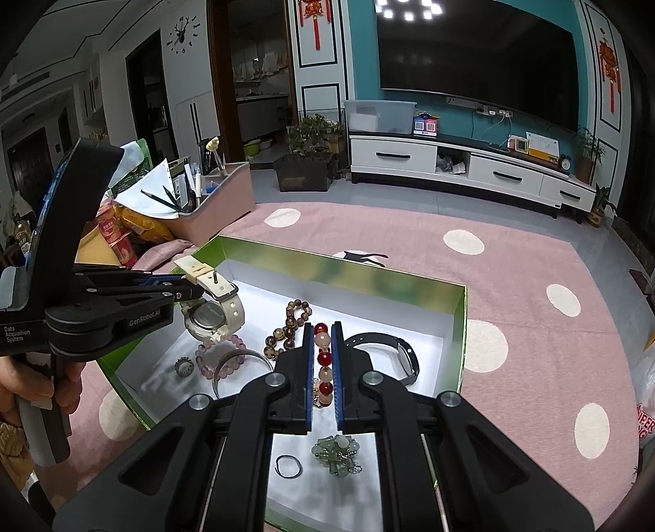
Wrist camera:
From the viewpoint of this photo, the surface at [185, 236] is forty-one centimetres away.
The distance from the camera to the surface at [190, 319] is nineteen centimetres.
Comparing how far the surface at [153, 346] and the surface at [163, 323] are from the camera, the nearer is the surface at [163, 323].
In this image, the depth of the surface at [297, 305] is roughly twenty-seven centimetres.
